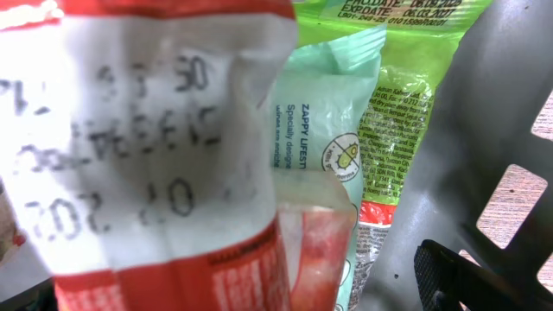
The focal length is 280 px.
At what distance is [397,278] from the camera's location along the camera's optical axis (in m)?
0.127

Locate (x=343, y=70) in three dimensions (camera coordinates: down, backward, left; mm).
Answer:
(-24, -79, -19)

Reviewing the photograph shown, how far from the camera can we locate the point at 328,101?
0.075 meters

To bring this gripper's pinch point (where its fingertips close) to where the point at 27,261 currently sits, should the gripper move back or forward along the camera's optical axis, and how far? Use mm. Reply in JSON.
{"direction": "forward", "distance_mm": 42}

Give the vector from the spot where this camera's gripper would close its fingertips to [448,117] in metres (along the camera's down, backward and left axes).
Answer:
(-0.048, -0.008, -0.064)

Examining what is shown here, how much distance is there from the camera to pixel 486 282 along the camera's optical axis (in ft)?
0.214

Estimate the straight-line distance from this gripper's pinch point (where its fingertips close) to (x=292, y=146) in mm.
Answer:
41

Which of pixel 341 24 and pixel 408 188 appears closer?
pixel 341 24

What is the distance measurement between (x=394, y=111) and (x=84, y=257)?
0.089m

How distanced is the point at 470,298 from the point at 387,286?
0.222 feet

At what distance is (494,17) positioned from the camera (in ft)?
0.268

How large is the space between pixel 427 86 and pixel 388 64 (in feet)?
0.046

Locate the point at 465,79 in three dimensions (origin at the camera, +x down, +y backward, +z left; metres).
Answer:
(-0.026, -0.094, -0.063)

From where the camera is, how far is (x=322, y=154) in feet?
0.253

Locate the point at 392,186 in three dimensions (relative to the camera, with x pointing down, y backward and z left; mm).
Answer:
(10, -97, -40)

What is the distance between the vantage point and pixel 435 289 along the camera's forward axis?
83 mm

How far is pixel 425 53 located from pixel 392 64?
0.010 meters

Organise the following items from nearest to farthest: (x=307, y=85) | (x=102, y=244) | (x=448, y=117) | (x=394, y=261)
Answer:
(x=102, y=244) → (x=307, y=85) → (x=448, y=117) → (x=394, y=261)

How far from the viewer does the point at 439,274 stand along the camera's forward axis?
0.081 meters

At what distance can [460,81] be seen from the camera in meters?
0.095

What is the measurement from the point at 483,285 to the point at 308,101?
0.061 metres

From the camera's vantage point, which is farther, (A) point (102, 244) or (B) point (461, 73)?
(B) point (461, 73)

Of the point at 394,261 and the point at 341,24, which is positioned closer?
the point at 341,24

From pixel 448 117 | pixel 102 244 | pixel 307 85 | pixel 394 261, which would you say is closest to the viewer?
pixel 102 244

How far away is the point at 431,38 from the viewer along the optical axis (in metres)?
0.085

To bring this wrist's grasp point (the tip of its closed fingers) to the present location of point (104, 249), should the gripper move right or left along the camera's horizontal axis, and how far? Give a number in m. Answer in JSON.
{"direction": "left", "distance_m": 0.028}

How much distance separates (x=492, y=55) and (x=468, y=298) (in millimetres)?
71
